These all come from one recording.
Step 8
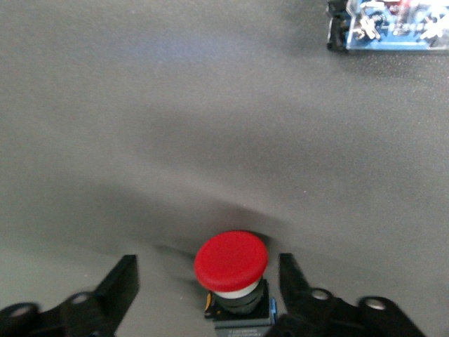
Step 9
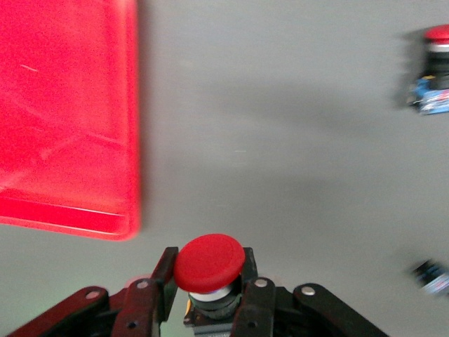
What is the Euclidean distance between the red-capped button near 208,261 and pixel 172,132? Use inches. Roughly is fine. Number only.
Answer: 9
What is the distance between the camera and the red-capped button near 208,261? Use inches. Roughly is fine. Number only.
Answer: 5
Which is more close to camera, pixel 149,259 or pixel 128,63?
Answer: pixel 128,63
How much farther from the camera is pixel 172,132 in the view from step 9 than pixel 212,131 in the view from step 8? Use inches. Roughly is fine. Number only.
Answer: 8
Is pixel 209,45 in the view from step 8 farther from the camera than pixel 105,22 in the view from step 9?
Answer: No.
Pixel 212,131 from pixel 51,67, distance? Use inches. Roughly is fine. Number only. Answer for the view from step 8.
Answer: 3
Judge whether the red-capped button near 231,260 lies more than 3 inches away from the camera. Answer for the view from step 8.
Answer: Yes.
